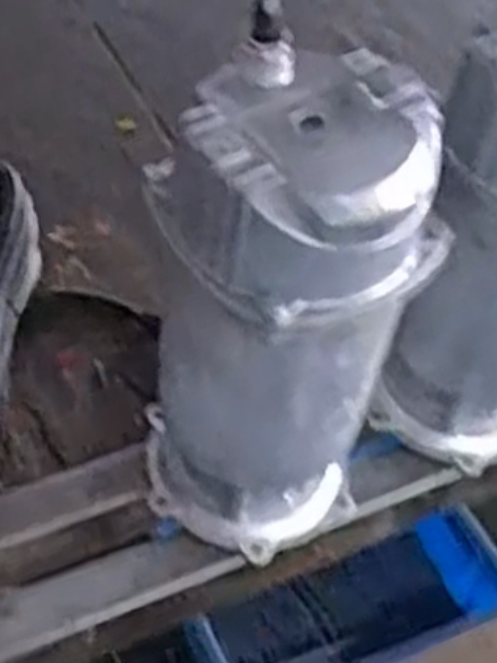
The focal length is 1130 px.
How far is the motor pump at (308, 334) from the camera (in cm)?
61.8
